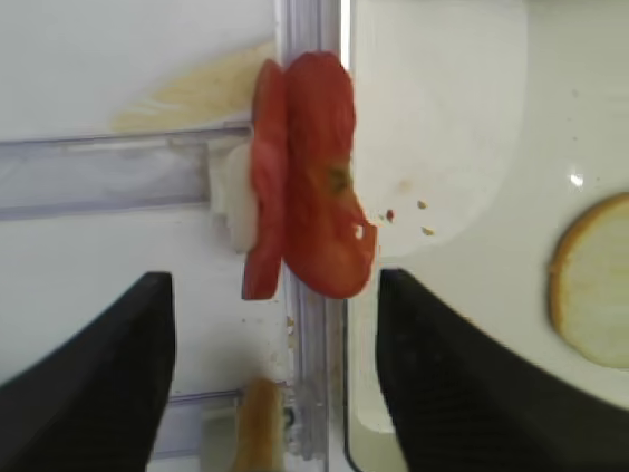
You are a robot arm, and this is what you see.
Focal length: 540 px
1. Along the gripper's pointing direction, how far is the fingertip plane from the upright tomato slices at (308, 209) (centimeters)? Answer in a sentence.
The approach depth from the fingertips to the upright tomato slices at (308, 209) is about 8.0 centimeters.
2. Tell me which way, left or right, the TCP should go for the upright tomato slices at (308, 209). Answer in a sentence.
The lateral correction needed for the upright tomato slices at (308, 209) is to the right.
